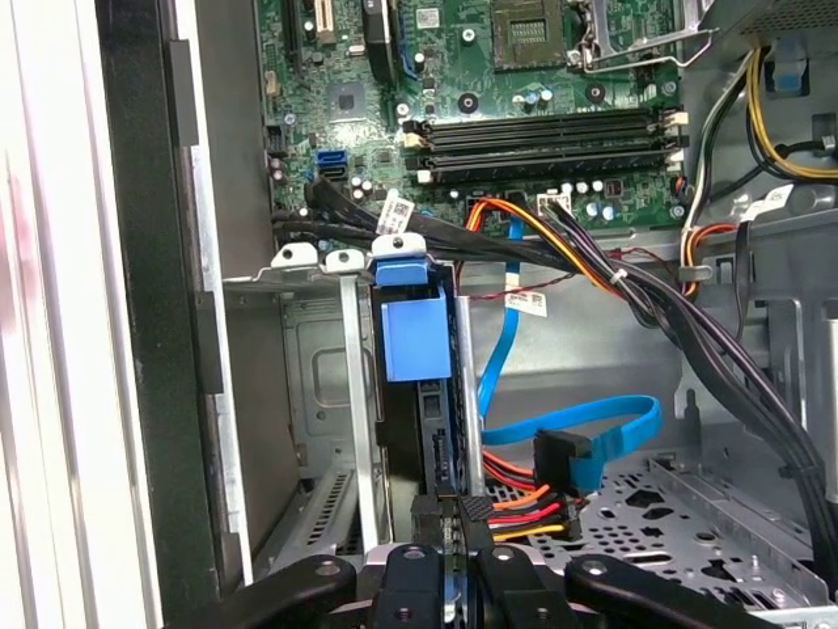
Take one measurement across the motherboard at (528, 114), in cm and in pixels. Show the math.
Physical span ≈ 23.8 cm
Opposite edges: (265, 114), (681, 114)
Span in the image = 681 − 265 = 416 px
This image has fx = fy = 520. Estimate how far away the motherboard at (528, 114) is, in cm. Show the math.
Depth = focal length × physical span / span in the image = 520 × 23.8 / 416 = 29.8 cm
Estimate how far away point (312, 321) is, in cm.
32.4
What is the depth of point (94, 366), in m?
0.333
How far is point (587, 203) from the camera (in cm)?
30.5
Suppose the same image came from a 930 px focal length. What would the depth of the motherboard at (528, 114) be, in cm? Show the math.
Depth = focal length × physical span / span in the image = 930 × 23.8 / 416 = 53.2 cm
